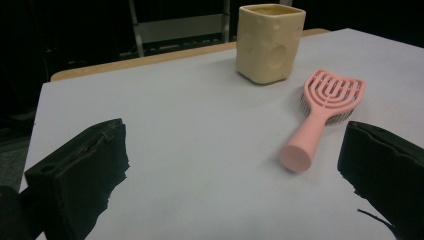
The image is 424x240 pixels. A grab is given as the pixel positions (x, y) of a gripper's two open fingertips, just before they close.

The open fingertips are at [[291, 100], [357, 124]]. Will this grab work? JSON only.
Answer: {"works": true}

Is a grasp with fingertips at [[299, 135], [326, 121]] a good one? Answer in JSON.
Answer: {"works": false, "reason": "too_narrow"}

